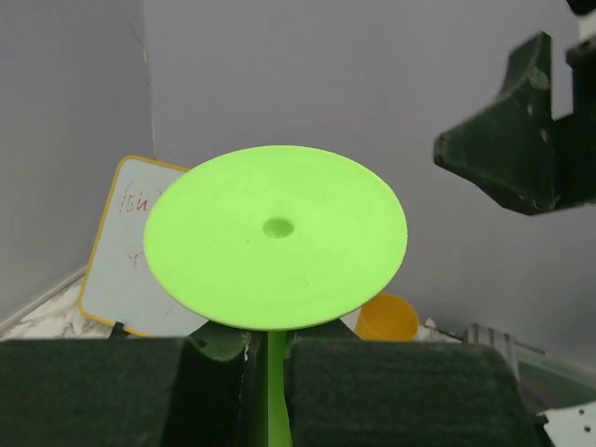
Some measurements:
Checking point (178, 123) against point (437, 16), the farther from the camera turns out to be point (178, 123).
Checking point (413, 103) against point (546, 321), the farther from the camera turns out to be point (546, 321).
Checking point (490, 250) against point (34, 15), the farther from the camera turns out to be point (490, 250).
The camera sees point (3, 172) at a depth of 52.2cm.
